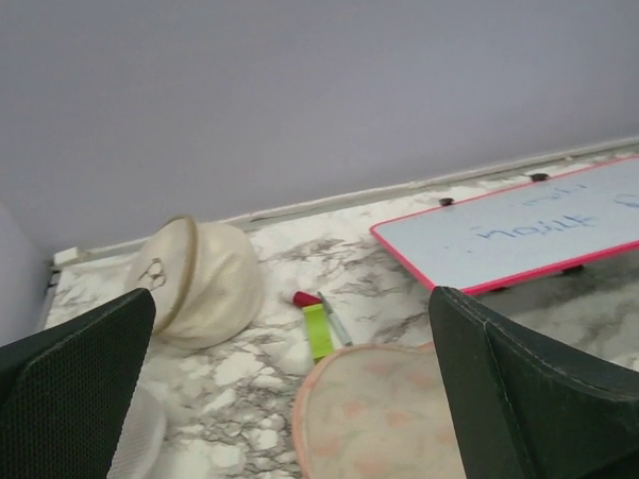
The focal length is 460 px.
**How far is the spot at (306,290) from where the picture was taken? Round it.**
Maybe 62 cm.

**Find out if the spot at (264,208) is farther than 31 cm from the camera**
yep

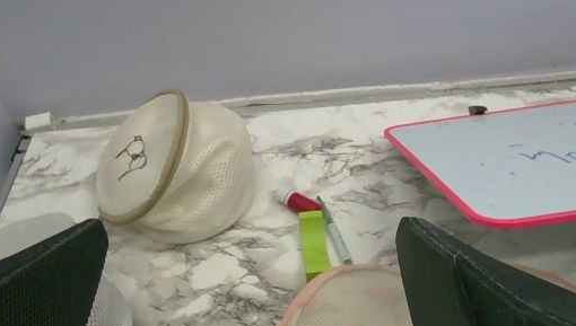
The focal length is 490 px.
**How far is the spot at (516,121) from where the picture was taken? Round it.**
Maybe 55 cm.

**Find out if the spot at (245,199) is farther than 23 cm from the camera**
yep

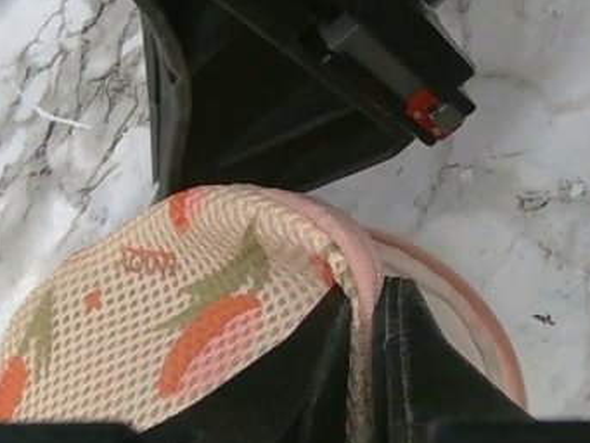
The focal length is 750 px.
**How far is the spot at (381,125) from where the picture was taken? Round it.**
Maybe 18 cm.

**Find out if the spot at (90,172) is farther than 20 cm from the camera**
yep

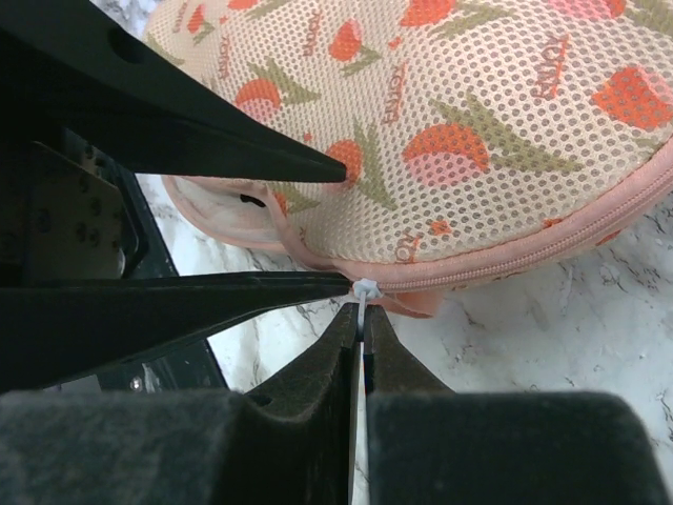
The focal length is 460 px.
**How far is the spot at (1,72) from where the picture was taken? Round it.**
Maybe 10 cm.

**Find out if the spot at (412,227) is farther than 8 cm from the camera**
yep

